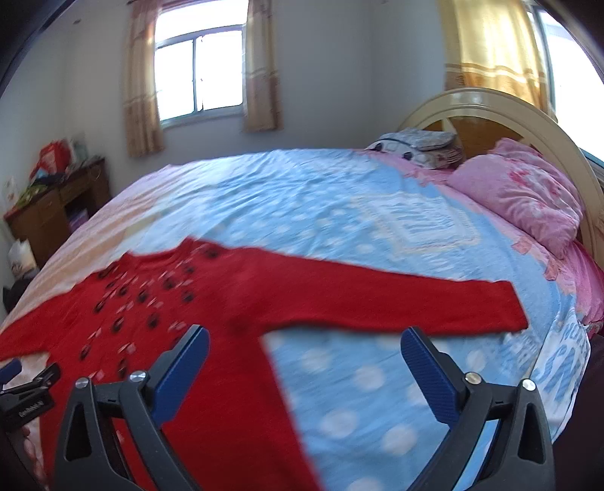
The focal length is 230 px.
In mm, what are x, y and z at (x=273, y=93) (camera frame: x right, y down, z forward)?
(-267, -1518, 1701)

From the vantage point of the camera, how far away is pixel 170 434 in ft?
0.471

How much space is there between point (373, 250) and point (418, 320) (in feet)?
0.536

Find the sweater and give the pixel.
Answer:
[211,310]

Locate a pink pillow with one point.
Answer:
(528,200)

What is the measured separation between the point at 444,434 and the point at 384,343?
129mm

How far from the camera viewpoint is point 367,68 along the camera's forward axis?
173.1cm

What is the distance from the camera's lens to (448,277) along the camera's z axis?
335 mm

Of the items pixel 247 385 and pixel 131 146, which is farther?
pixel 131 146

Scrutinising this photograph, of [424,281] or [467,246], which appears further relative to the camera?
[467,246]

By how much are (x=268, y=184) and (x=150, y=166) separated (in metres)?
1.940

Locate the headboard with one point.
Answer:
(502,110)

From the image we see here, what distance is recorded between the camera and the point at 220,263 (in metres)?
0.366

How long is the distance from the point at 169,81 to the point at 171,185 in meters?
1.759

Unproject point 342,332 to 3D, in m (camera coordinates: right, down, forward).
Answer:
(0.045, 0.083, 0.258)

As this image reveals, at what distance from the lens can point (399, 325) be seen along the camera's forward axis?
0.258 m

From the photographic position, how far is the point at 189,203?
61.7cm

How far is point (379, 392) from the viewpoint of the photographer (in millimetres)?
193

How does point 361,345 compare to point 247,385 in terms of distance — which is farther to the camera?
point 361,345

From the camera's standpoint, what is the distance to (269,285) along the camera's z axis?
12.75 inches
